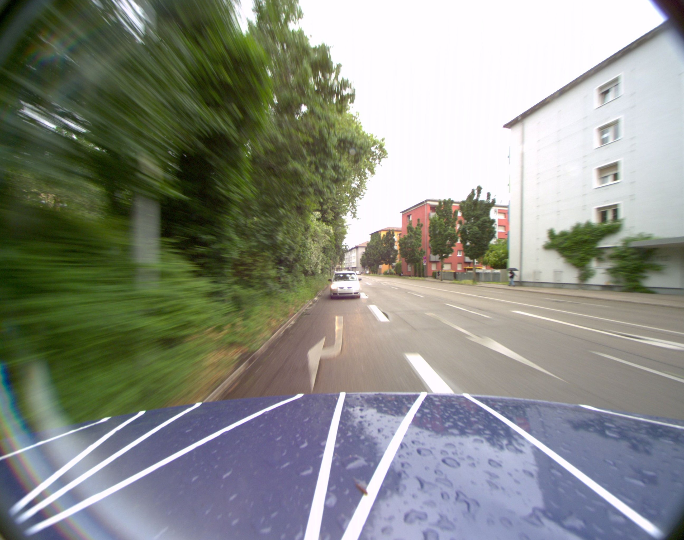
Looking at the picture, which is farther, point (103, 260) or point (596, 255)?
point (596, 255)

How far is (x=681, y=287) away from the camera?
43.1 feet

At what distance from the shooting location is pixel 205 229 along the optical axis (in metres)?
4.57

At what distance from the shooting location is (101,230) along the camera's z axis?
2.62 metres

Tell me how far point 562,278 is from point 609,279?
108 inches

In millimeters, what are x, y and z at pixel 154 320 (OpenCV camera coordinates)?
(-1897, 482, 2410)

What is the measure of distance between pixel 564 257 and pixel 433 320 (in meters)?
17.9

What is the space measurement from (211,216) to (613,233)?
23176mm

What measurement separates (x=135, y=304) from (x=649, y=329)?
1088 cm

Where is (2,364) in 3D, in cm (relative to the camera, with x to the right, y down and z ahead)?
(-228, 61, 161)

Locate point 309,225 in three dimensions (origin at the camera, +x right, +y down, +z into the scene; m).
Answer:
(-1.72, -2.38, 12.04)

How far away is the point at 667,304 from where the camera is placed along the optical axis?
10.7 meters

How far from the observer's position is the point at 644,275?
47.4ft

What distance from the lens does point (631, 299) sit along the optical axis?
41.5 feet

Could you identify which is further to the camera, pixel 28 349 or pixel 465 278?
pixel 465 278

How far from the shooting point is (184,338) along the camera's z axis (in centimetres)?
280

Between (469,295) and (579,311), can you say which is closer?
(579,311)

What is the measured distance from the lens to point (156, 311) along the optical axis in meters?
2.41

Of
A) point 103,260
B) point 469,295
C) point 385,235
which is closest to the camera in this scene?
point 103,260

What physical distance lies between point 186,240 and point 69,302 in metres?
2.67

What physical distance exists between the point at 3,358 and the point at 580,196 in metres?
26.0

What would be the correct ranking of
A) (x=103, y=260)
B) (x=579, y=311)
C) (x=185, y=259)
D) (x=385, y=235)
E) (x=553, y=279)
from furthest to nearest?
(x=385, y=235) > (x=553, y=279) > (x=579, y=311) > (x=185, y=259) > (x=103, y=260)

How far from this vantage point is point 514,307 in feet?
32.2
